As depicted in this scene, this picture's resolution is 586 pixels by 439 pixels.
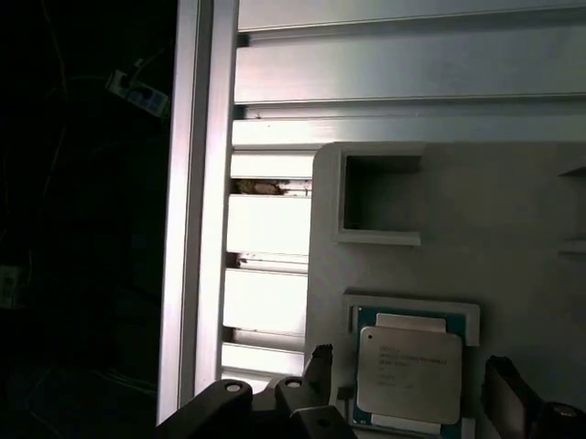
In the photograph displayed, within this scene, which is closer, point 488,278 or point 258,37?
point 488,278

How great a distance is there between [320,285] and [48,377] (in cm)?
134.9

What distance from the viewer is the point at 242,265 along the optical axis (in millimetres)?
193

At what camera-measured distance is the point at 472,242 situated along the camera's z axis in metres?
0.159

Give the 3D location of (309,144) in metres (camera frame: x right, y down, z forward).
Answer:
(0.009, -0.042, 0.185)

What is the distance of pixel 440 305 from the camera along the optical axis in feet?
0.505

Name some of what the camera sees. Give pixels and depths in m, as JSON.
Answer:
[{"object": "pale grey moulded tray", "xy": [495, 230], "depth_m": 0.157}, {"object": "ribbed aluminium counter", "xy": [274, 230], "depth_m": 0.188}, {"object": "cpu", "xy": [409, 372], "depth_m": 0.152}]

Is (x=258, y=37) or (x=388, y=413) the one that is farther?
(x=258, y=37)

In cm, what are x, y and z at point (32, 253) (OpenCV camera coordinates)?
(-85.0, 9.0, 118.0)

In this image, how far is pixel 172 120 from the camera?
0.658ft

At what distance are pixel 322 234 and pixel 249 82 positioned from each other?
91 mm

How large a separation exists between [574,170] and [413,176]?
0.205 ft

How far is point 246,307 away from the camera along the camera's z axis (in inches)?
7.50

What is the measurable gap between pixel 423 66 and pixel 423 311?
0.114 meters

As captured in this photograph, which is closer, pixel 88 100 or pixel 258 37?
pixel 258 37

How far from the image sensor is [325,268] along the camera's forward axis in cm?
17.4

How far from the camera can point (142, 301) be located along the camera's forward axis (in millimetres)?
1083

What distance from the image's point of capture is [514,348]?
15.4 cm
